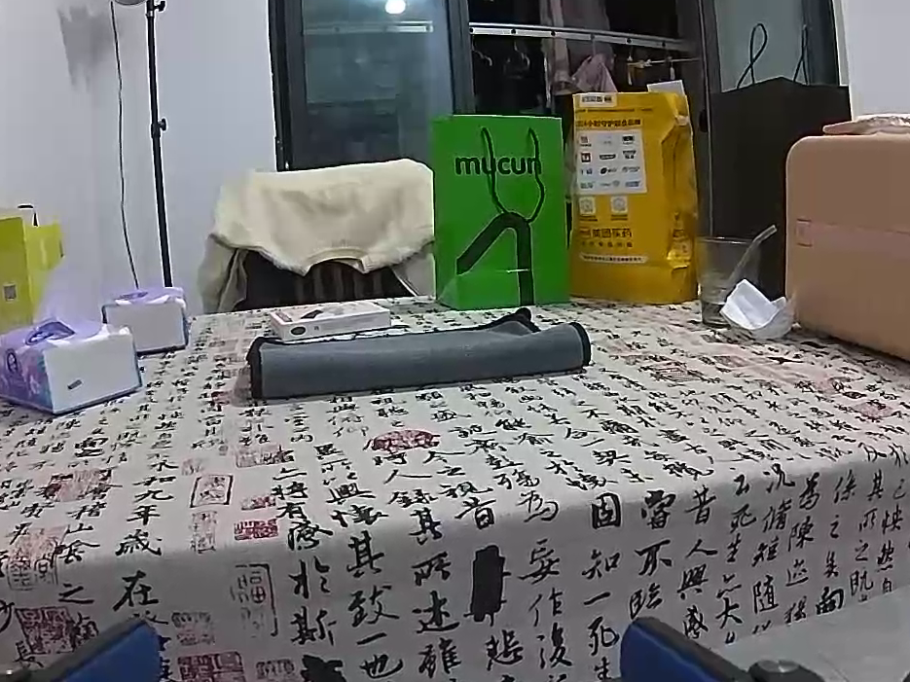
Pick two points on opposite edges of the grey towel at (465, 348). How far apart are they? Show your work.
Physical span ≈ 29.3 cm
Endpoints: (249, 371), (587, 336)
Span in the image = √((587 - 249)² + (371 - 336)²) = 340 px
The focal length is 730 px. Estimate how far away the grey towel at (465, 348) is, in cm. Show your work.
Distance from the camera = focal length · physical span / span in the image = 730 · 29.3 / 340 = 62.9 cm
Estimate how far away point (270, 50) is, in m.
2.096
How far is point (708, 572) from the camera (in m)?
0.401
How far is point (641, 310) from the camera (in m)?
0.918
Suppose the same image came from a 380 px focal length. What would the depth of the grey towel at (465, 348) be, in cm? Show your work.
Distance from the camera = focal length · physical span / span in the image = 380 · 29.3 / 340 = 32.7 cm
